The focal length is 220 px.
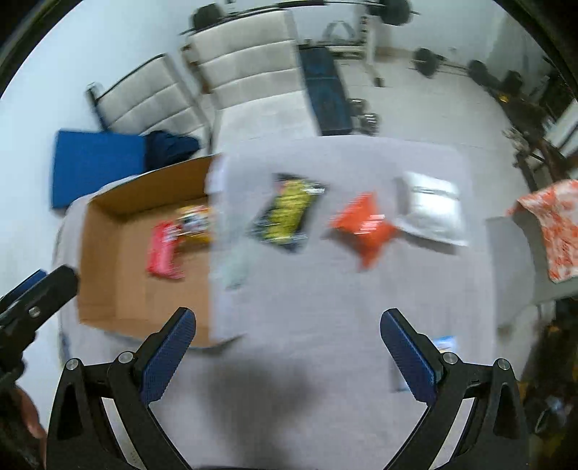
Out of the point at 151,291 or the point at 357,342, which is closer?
the point at 357,342

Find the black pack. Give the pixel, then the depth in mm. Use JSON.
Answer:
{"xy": [287, 213], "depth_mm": 354}

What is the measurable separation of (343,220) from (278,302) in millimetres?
157

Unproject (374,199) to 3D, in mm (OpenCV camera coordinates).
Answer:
(141, -76, 339)

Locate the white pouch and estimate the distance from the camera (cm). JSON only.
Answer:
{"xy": [432, 210], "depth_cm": 28.8}

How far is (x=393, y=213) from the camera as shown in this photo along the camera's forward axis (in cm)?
32.9

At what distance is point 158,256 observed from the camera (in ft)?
1.118

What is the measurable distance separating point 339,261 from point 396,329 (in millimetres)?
245

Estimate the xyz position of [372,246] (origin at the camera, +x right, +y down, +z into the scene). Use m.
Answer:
(0.129, 0.001, 0.322)

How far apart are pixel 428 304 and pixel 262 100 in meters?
0.973

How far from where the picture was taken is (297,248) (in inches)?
13.52

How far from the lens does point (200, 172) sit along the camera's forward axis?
0.312 meters

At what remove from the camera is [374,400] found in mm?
271

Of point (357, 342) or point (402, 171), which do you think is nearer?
point (357, 342)

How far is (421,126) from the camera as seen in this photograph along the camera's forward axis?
114.6 cm

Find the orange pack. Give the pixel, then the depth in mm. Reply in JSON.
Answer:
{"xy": [365, 226], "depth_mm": 312}

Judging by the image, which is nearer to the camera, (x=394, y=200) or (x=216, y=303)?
(x=216, y=303)

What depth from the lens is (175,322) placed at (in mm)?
86

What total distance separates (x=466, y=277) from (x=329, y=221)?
263mm

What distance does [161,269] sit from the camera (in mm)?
336
